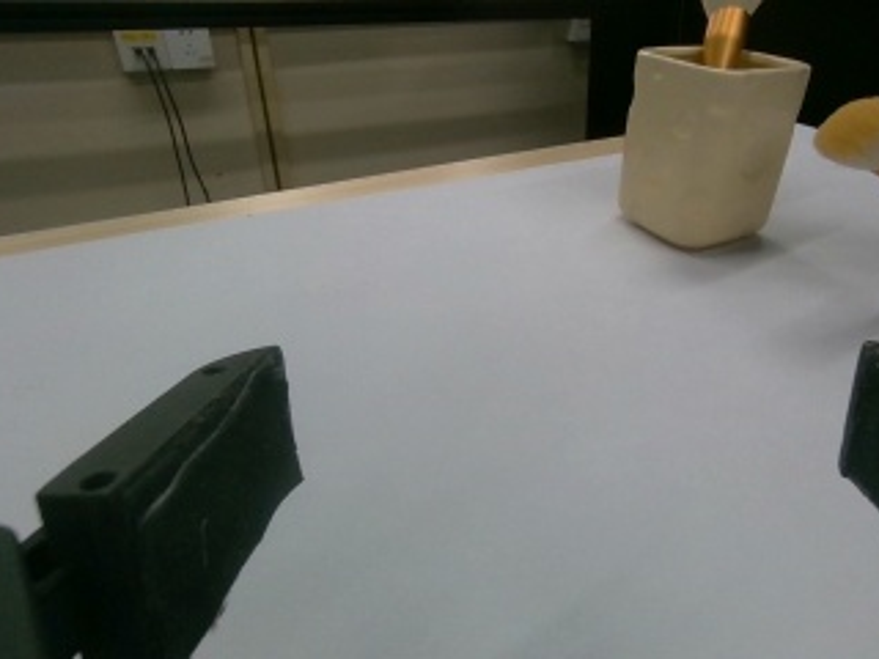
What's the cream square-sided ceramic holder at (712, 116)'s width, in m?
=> 0.097 m
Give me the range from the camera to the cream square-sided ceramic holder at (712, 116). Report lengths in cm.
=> 32.9 cm
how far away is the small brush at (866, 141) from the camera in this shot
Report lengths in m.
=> 0.264 m
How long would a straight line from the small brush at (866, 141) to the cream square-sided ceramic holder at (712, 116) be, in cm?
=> 8.7 cm
